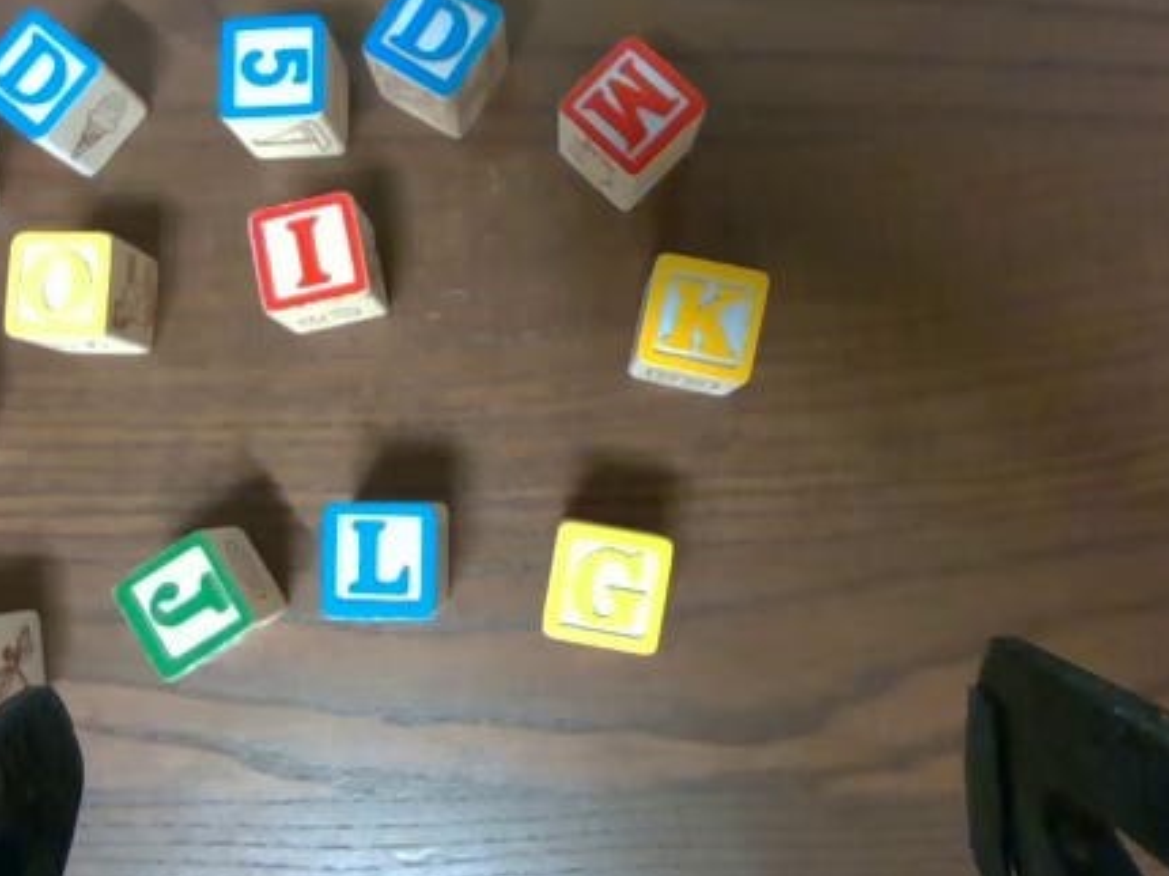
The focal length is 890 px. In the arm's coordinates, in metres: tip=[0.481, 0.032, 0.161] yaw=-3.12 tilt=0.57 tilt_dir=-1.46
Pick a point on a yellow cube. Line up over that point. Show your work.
Yellow cube: pixel (610, 561)
Spot straight below the gripper: (532, 620)
Offset right in the image ≈ 0.021 m
Offset up in the image ≈ 0.018 m
Image right, in the arm's axes = (cos(yaw), sin(yaw)) = (cos(-3.12), sin(-3.12)) = (-1.000, -0.022)
Image up, in the arm's axes = (-sin(yaw), cos(yaw)) = (0.022, -1.000)
Move = offset right × image right + offset up × image up = 0.021 × (-1.000, -0.022) + 0.018 × (0.022, -1.000) = (-0.021, -0.018) m
Target = tip + move = (0.481, 0.032) + (-0.021, -0.018) = (0.460, 0.014) m
Length of the move = √((-0.021)² + (-0.018)²) = 0.028 m
Lined up before the move (within 0.02 m)? 0.028 ≥ 0.02, so no
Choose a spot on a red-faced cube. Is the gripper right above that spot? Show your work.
Red-faced cube: pixel (322, 287)
Spot straight below the gripper: (532, 620)
Offset right in the image ≈ -0.056 m
Offset up in the image ≈ 0.091 m
Image right, in the arm's axes = (cos(yaw), sin(yaw)) = (cos(-3.12), sin(-3.12)) = (-1.000, -0.022)
Image up, in the arm's axes = (-sin(yaw), cos(yaw)) = (0.022, -1.000)
Move = offset right × image right + offset up × image up = -0.056 × (-1.000, -0.022) + 0.091 × (0.022, -1.000) = (0.058, -0.090) m
Target = tip + move = (0.481, 0.032) + (0.058, -0.090) = (0.539, -0.058) m
Length of the move = √(0.058² + (-0.090)²) = 0.107 m
Lined up (within 0.02 m)? 0.107 ≥ 0.02, so no
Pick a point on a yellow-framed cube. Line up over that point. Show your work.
Yellow-framed cube: pixel (80, 297)
Spot straight below the gripper: (532, 620)
Offset right in the image ≈ -0.124 m
Offset up in the image ≈ 0.090 m
Image right, in the arm's axes = (cos(yaw), sin(yaw)) = (cos(-3.12), sin(-3.12)) = (-1.000, -0.022)
Image up, in the arm's axes = (-sin(yaw), cos(yaw)) = (0.022, -1.000)
Move = offset right × image right + offset up × image up = -0.124 × (-1.000, -0.022) + 0.090 × (0.022, -1.000) = (0.126, -0.087) m
Target = tip + move = (0.481, 0.032) + (0.126, -0.087) = (0.607, -0.055) m
Length of the move = √(0.126² + (-0.087)²) = 0.153 m
Lined up before the move (within 0.02 m)? 0.153 ≥ 0.02, so no
